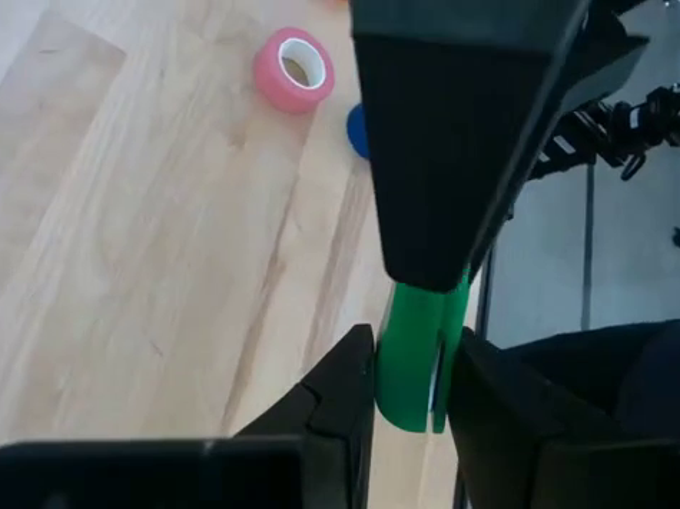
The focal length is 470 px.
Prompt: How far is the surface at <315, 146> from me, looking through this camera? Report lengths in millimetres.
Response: 391 mm

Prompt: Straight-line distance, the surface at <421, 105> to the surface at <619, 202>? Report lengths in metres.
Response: 3.050 m

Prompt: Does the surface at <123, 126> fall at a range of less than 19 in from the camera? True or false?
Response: true

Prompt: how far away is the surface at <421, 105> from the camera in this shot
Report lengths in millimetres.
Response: 65 mm

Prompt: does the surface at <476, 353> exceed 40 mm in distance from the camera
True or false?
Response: true

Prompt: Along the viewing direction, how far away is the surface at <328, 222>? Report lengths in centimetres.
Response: 38.5 cm

